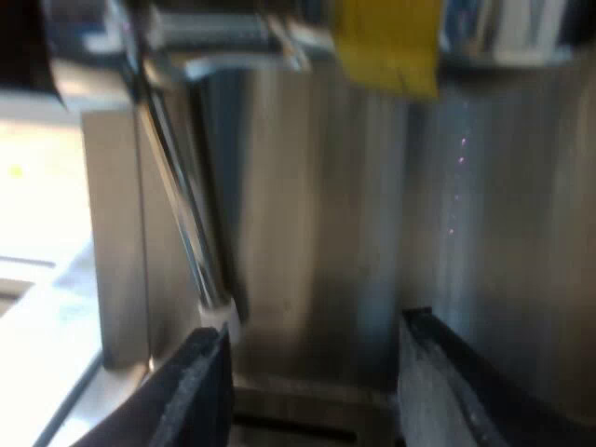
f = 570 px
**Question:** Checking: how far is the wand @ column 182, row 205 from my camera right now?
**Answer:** Estimated at 18.2 cm.

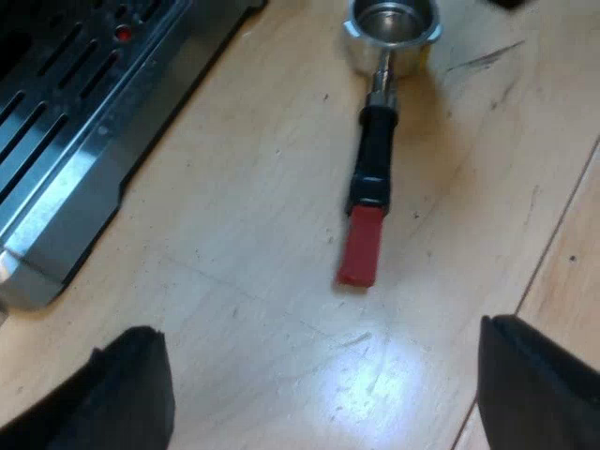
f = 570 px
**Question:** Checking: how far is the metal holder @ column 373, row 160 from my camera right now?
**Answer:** Estimated at 34.6 cm.

